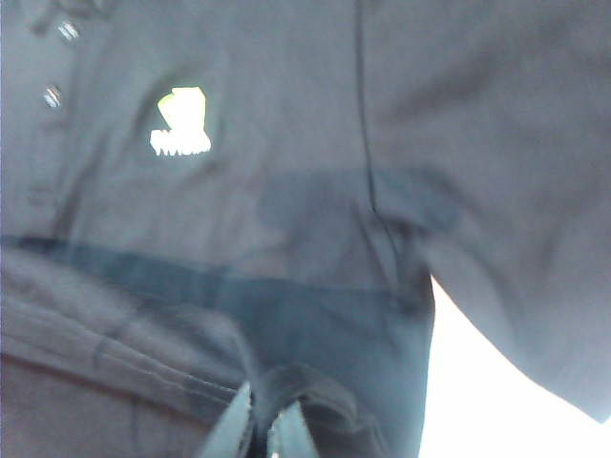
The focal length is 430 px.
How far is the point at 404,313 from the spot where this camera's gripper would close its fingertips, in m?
0.126

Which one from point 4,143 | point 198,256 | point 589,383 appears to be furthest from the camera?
point 4,143

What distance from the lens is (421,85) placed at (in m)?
0.219

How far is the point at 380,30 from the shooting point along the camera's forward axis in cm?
23.5

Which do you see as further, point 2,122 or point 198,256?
point 2,122

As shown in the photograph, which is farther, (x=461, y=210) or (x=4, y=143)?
(x=4, y=143)

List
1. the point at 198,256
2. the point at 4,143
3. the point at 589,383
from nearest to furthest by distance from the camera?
the point at 589,383 → the point at 198,256 → the point at 4,143

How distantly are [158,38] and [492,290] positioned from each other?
26.2cm

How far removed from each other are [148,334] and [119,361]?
0.029 m

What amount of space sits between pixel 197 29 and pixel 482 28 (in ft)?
0.582

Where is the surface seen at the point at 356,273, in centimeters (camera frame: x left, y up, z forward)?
(-2.3, -2.3, 22.2)

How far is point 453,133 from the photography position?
0.212 metres

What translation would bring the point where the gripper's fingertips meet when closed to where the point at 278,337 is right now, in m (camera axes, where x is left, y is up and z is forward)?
(0.008, -0.021, 0.133)

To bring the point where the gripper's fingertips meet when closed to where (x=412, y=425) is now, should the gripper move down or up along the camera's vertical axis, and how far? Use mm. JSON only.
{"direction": "down", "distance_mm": 53}

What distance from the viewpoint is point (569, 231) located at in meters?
0.188

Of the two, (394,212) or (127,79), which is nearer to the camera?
(394,212)

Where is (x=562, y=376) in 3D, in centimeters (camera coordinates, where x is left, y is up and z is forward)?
(-10.5, -6.2, 18.3)

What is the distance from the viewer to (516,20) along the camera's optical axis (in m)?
0.212

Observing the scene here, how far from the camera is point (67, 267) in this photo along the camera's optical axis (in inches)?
11.50

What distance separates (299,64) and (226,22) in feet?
0.211

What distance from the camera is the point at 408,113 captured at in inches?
8.78

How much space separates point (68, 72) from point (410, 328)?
307mm

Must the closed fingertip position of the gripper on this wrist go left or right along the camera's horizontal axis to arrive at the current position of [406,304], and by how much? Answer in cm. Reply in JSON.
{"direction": "right", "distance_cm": 5.5}

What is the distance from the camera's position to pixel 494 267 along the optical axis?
0.196m

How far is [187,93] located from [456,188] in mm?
181

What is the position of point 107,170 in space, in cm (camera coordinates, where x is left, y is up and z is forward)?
(13.8, 3.9, 29.5)

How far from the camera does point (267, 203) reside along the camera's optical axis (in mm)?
246
